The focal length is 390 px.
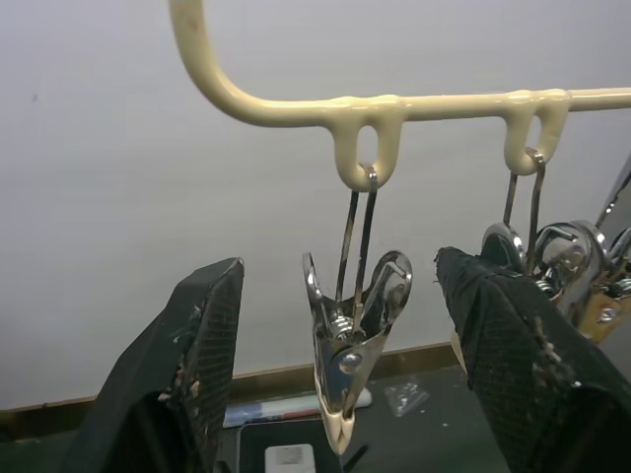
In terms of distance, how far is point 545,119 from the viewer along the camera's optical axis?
0.514ft

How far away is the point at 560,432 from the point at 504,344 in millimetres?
16

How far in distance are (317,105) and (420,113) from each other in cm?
3.8

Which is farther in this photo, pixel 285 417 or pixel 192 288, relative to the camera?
pixel 285 417

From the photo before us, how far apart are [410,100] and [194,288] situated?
0.098 m

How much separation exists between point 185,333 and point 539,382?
0.059 meters

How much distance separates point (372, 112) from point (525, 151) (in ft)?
0.254

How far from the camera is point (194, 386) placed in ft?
0.213

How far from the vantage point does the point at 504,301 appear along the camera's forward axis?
0.073 m

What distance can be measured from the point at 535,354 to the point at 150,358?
0.063m

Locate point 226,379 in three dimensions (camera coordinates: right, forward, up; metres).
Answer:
(-0.019, 0.084, -0.031)

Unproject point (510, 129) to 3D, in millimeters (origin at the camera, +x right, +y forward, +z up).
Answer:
(79, 155, 42)

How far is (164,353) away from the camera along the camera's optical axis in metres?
0.064

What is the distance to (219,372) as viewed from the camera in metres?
0.078

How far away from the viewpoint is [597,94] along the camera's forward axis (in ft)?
0.518

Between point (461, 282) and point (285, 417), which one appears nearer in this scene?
point (461, 282)

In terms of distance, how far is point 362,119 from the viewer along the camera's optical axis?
0.428ft

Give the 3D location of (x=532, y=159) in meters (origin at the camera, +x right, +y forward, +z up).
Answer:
(0.094, 0.166, 0.032)

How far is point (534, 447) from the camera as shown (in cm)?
6.5

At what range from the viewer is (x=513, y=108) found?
14.6 cm
